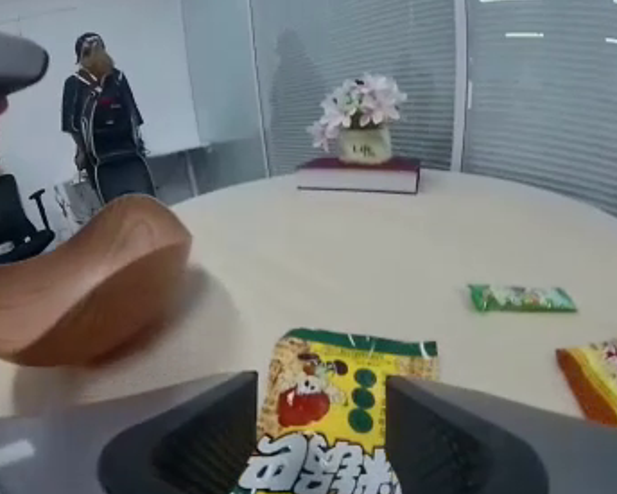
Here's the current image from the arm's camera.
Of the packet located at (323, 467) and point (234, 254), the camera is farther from point (234, 254).
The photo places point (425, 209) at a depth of 43.5 centimetres.
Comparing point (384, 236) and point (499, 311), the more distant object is point (384, 236).
